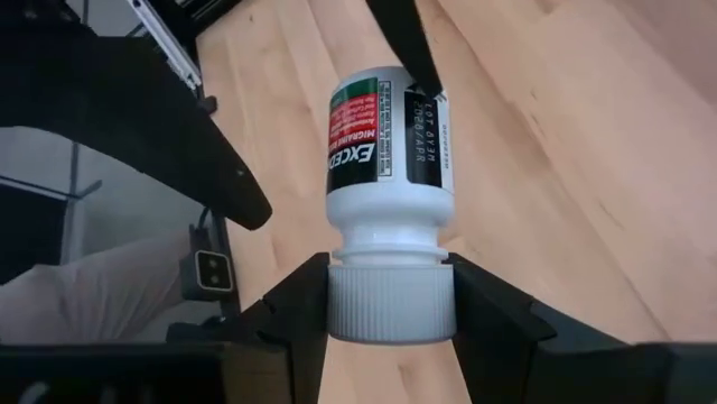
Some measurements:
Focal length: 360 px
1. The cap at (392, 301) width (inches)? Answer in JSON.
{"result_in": 0.7}
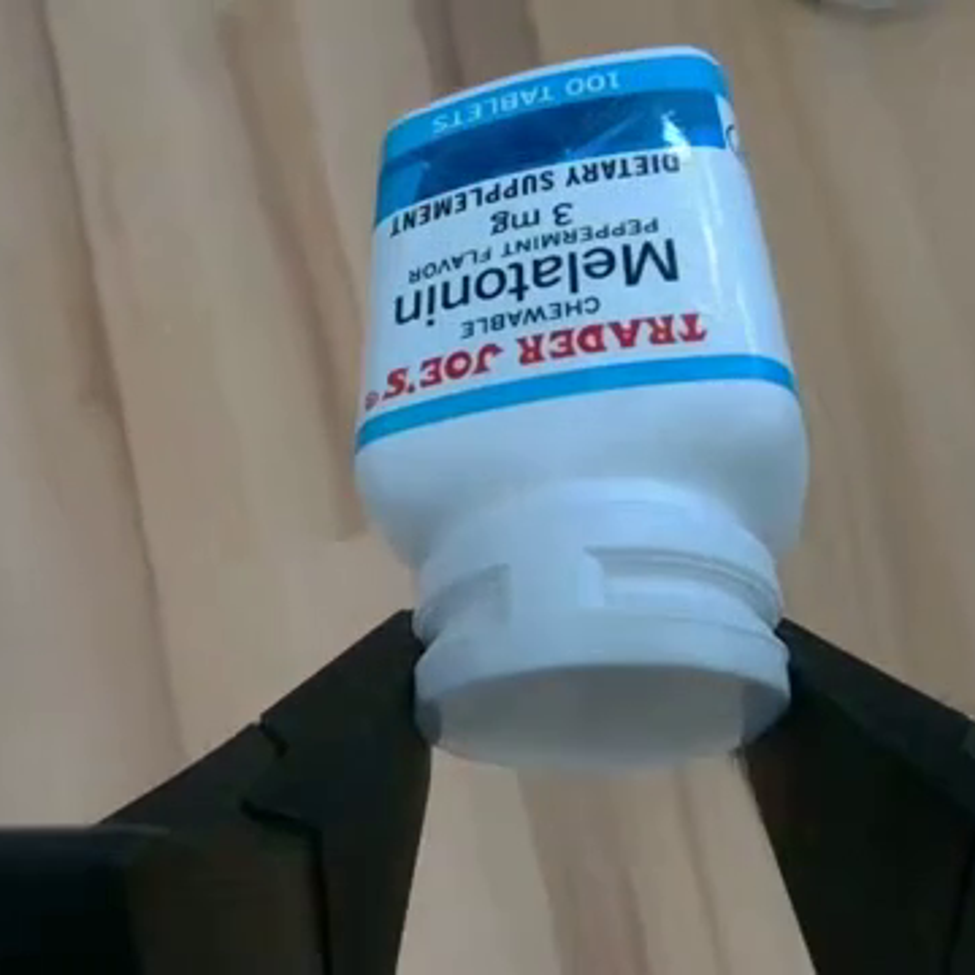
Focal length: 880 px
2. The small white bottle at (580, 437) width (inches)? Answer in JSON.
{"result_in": 1.8}
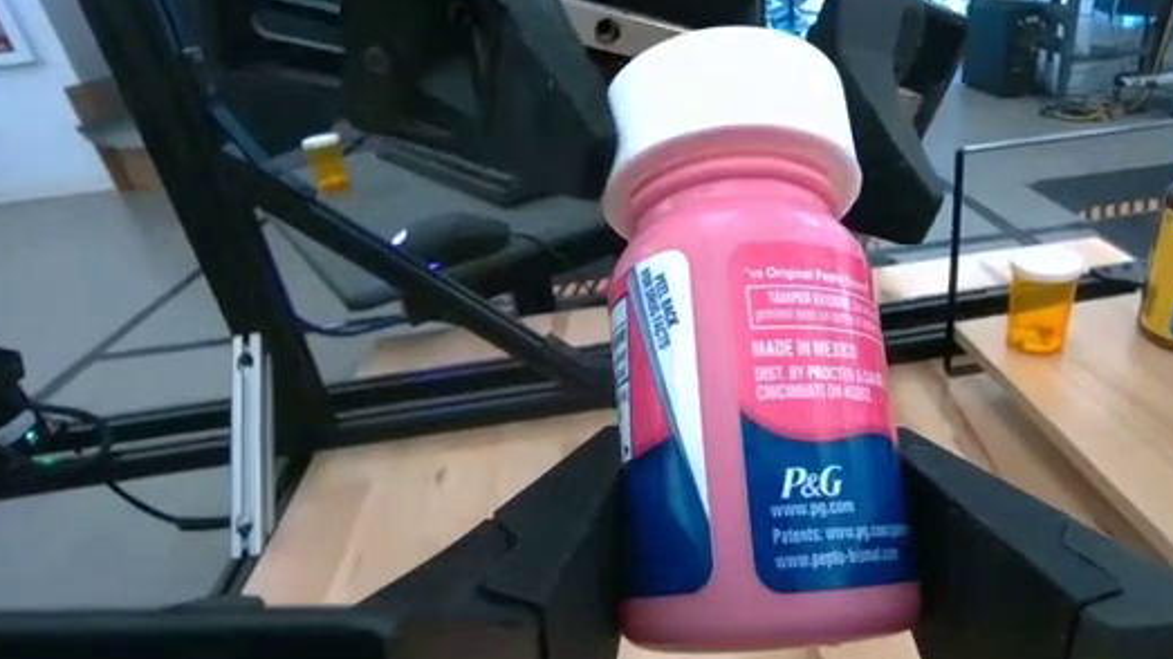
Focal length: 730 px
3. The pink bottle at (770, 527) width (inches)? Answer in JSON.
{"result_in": 1.4}
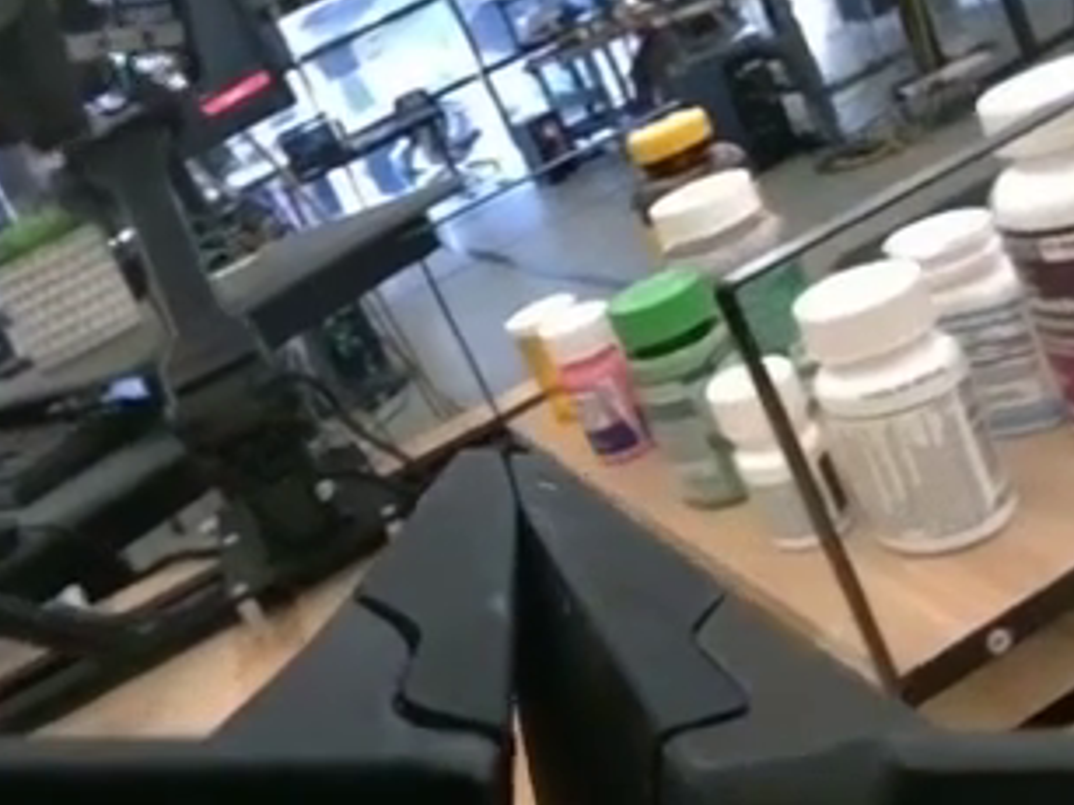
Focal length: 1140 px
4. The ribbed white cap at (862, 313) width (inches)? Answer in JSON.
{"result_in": 1.7}
